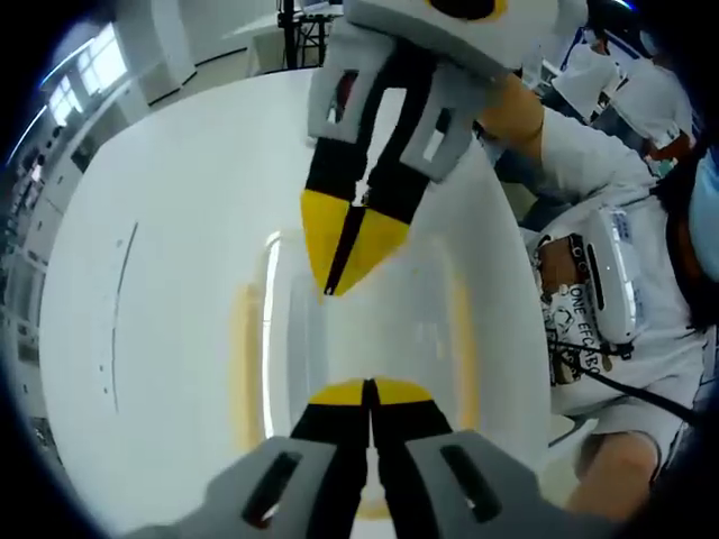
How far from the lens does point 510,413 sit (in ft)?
0.591

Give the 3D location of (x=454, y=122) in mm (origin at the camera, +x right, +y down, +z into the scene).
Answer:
(41, -66, 87)

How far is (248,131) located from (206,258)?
0.231 metres

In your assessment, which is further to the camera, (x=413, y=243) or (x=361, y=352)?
(x=413, y=243)

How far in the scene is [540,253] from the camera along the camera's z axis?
271 mm

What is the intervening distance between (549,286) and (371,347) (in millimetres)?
256

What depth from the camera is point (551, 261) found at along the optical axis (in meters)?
0.254

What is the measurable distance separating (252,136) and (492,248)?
38.3 cm

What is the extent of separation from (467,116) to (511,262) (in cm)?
21.4

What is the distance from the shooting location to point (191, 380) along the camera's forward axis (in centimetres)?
17.7

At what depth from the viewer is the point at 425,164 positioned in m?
0.094

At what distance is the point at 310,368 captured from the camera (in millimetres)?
194

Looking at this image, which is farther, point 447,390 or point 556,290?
point 556,290

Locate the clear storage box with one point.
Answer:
[360,325]

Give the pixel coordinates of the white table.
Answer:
(146, 281)

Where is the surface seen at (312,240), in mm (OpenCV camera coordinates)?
(-23, -12, 103)

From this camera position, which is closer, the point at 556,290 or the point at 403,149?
the point at 403,149

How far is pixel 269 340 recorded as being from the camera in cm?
20.1

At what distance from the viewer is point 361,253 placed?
10.6 centimetres
